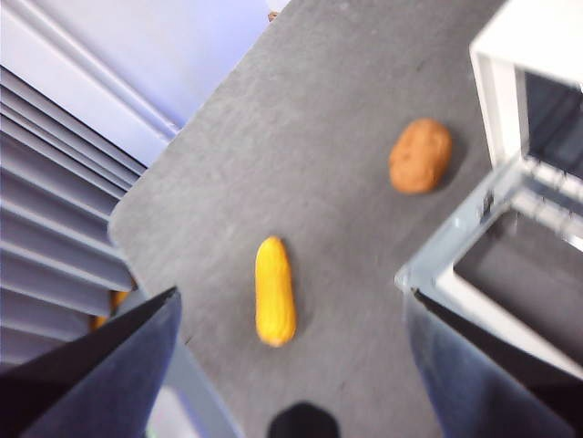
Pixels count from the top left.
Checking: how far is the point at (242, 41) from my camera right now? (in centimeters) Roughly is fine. 141 cm
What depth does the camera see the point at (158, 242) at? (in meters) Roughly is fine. 0.65 m
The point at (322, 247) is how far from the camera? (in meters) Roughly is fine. 0.51 m
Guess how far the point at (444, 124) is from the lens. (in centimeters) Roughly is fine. 51 cm
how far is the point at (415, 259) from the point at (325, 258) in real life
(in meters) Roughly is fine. 0.13 m
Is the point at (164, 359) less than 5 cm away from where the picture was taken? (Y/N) N
